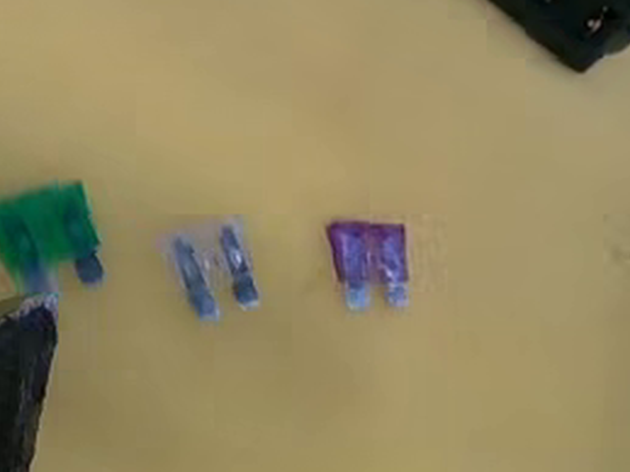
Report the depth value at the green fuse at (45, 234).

16.4 centimeters

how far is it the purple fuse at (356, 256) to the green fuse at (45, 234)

6.5 centimeters

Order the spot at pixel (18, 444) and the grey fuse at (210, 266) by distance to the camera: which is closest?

The spot at pixel (18, 444)

